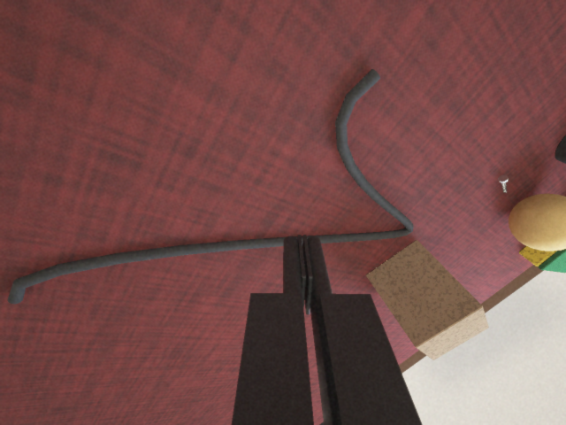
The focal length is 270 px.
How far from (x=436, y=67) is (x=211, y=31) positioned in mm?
128

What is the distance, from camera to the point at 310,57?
0.434 ft

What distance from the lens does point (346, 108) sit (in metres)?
0.148

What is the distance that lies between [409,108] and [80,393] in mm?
361

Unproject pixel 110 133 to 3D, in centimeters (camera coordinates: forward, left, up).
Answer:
(12.5, 8.0, 3.7)

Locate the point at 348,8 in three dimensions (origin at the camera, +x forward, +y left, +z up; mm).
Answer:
(124, -30, 94)

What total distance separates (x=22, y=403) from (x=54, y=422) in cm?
5.6

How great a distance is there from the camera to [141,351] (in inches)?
9.34

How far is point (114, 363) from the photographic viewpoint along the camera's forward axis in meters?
0.236

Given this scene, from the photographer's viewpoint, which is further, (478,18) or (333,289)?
(333,289)

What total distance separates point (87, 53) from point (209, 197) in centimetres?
8.5

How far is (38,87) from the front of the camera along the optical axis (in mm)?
107

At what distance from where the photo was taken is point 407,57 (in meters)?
0.148

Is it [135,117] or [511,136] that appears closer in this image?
[135,117]

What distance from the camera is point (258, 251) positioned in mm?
205

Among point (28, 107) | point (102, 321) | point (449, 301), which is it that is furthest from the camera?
point (449, 301)

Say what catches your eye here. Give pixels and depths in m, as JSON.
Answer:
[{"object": "bolt", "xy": [502, 181], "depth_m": 0.241}, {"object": "sponge", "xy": [546, 258], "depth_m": 0.343}, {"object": "box", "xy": [428, 301], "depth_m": 0.232}, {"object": "ball", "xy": [540, 221], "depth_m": 0.250}]

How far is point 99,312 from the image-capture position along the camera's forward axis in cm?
19.3
